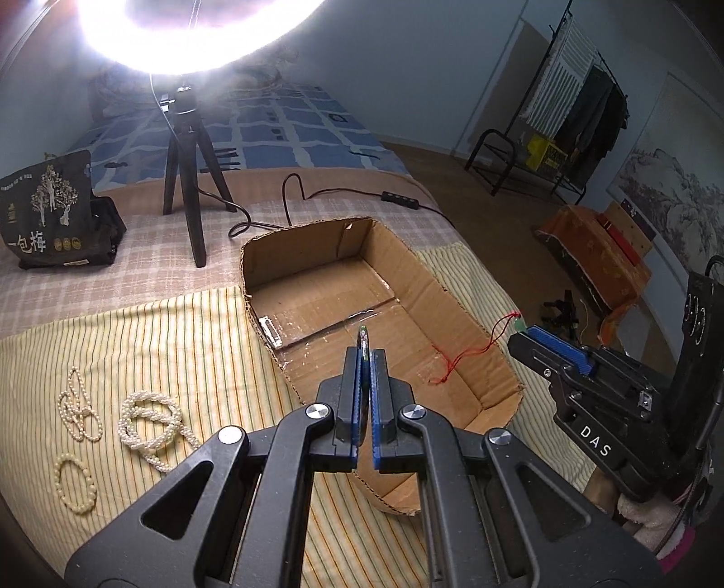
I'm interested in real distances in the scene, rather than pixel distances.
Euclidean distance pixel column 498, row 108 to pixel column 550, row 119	0.44 meters
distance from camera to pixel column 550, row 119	1.33 meters
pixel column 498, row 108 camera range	1.62 meters
